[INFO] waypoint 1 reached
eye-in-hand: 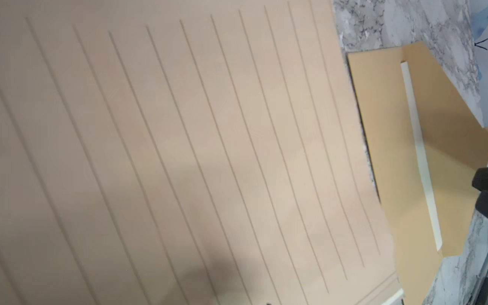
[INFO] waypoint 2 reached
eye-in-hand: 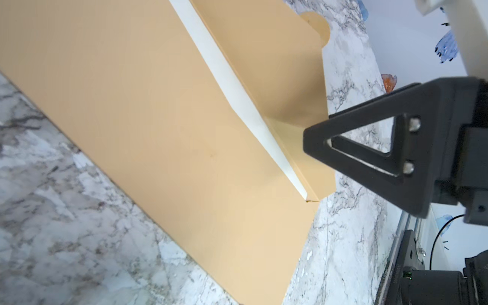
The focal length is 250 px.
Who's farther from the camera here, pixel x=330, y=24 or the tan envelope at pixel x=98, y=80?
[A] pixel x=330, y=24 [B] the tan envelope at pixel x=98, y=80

A

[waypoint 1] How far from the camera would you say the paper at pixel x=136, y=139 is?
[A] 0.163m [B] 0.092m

B

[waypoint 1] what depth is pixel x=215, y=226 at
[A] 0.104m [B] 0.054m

A

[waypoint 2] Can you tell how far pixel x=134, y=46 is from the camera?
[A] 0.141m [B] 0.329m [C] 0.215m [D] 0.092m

A

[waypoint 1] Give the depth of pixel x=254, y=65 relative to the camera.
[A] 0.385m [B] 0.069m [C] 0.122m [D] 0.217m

C

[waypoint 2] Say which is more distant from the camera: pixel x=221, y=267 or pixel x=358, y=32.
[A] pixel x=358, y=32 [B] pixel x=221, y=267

A

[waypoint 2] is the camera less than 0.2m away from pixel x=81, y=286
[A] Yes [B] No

A

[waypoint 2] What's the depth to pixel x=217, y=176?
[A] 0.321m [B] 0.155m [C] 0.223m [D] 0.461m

B

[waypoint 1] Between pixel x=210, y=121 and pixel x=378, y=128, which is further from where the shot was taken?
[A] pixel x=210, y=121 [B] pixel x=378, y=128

B

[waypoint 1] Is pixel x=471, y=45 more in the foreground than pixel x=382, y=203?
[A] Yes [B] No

B

